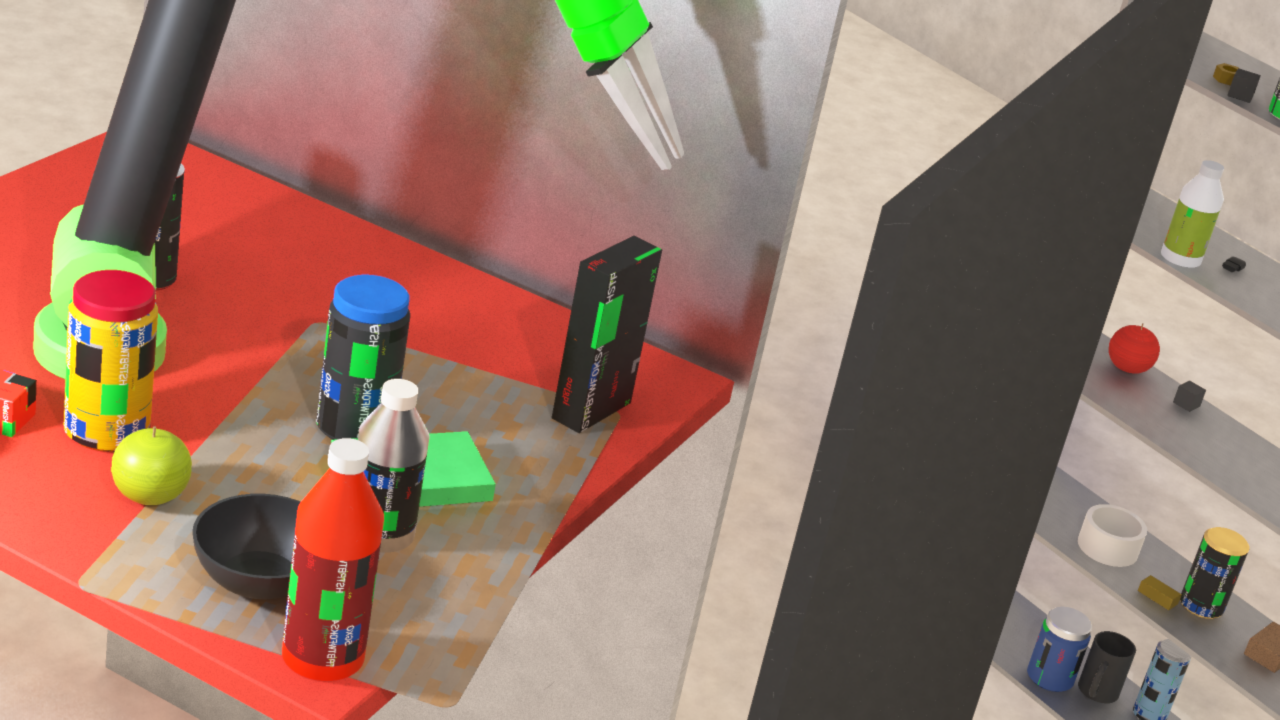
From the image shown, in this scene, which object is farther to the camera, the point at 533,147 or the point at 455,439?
the point at 533,147

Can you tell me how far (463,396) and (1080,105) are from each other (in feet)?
2.578

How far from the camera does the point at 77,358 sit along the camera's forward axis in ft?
6.017

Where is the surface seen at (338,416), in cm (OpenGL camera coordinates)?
(-28.0, -5.2, -193.6)

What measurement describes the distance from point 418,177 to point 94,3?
2.798 m

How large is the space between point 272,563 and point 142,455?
5.74 inches

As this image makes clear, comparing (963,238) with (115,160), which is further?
(115,160)

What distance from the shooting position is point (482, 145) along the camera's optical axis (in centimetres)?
225.2

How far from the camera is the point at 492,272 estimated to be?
231.1 cm

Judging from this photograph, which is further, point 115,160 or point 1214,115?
point 1214,115

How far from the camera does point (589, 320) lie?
1.986 meters

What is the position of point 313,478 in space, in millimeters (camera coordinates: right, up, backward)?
(-298, -108, -1902)

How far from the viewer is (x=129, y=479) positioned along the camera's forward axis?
1790mm

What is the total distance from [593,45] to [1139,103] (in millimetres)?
524

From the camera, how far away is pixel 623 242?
2.016m

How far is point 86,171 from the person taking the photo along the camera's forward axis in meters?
2.329

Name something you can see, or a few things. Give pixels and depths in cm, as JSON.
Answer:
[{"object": "bottle", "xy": [396, 461], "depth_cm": 177.7}]

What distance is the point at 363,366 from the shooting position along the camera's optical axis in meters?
1.905
